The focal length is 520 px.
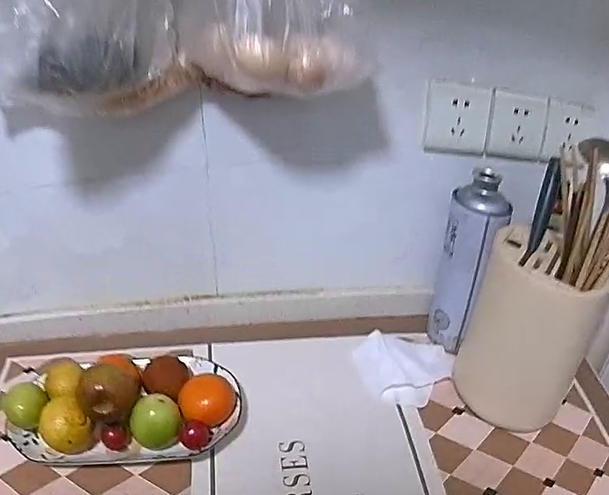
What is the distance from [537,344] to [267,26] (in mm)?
405

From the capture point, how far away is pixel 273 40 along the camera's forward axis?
43.5cm

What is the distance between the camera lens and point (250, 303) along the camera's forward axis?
692mm

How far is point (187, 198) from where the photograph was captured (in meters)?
0.61

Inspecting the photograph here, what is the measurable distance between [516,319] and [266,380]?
1.005ft

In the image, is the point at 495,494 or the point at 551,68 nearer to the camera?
the point at 495,494

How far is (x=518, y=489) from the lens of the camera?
0.49 metres

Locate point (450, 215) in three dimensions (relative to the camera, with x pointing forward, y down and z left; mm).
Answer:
(629, -46, -182)

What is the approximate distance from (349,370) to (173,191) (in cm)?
30.8

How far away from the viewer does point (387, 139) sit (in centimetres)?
61.8

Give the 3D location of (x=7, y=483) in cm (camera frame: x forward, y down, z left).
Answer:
(44.4, 24.5, 31.6)

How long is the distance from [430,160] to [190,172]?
0.972 ft

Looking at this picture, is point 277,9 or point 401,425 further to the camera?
point 401,425

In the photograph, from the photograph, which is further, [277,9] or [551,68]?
[551,68]

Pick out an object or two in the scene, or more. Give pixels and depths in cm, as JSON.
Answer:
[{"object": "oval patterned plate", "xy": [178, 451], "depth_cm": 49.0}, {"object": "cream utensil holder", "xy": [530, 353], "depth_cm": 51.8}]

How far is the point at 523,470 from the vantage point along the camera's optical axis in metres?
0.52

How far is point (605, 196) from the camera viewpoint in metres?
0.49

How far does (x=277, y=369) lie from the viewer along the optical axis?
0.63 metres
